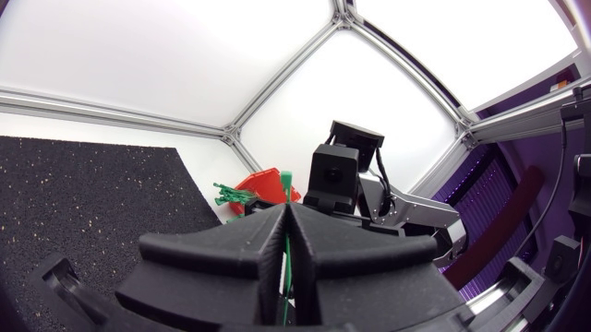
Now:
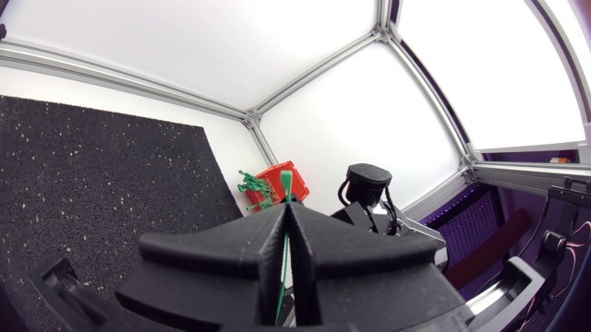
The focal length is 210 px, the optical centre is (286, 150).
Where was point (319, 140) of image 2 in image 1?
[302, 141]
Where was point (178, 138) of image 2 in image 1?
[148, 161]
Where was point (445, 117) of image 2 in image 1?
[429, 88]
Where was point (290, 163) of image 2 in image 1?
[274, 170]
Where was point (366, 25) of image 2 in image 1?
[325, 15]
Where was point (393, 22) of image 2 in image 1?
[351, 4]
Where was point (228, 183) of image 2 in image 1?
[207, 199]
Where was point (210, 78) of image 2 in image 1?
[175, 99]
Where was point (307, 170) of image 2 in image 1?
[297, 174]
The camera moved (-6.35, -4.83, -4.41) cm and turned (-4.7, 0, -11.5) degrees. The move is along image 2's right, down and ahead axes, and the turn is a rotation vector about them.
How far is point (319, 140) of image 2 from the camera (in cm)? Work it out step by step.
Match in image 1: (302, 141)
Lens distortion: small
Corrected for the turn = (302, 141) rotated by (4.7, 0, 11.5) degrees = (305, 127)
Disparity in x = 305 - 319 = -14 px
Pixels from centre = 305 - 286 = 19 px
Depth = (focal length * move right - pixels from centre * move ahead) / disparity = (210 * (-6.35) - 19 * (-4.41)) / (-14) = (-1333.5 - (-83.79)) / (-14) = -1249.71 / (-14) = 89.3 cm
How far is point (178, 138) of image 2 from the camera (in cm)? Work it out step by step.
Match in image 1: (148, 161)
Lens distortion: too large to triangulate
Depth ≈ 48.0 cm
